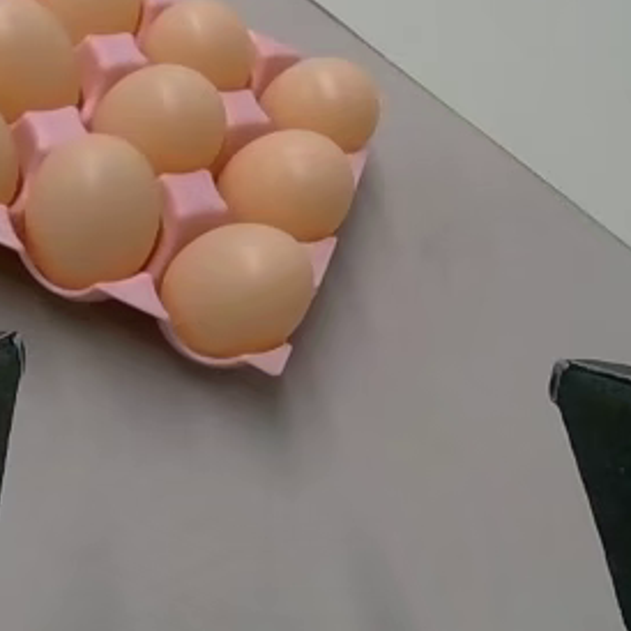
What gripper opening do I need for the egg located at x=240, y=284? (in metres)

I'd say 0.043 metres.

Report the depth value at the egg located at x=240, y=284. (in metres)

0.256 metres from the camera.

